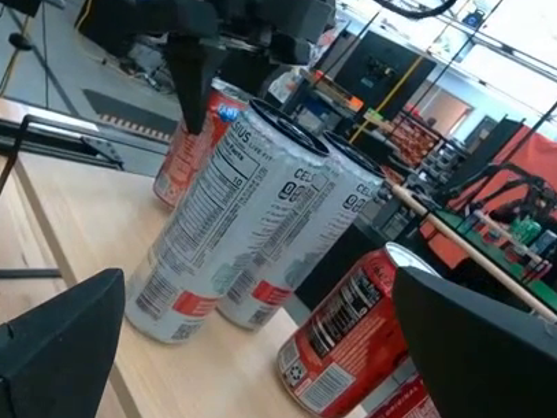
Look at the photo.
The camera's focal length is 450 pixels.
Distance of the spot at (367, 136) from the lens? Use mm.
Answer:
~2935 mm
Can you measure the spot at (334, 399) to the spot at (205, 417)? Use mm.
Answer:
~92 mm
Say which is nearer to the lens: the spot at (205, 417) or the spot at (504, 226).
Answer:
the spot at (205, 417)
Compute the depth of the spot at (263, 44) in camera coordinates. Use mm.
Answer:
~402 mm
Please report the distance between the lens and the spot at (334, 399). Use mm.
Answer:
~304 mm
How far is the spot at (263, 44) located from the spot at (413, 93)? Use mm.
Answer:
~2466 mm
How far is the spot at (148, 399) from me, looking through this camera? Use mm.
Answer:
~241 mm
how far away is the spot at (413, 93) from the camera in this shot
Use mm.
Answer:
~2681 mm
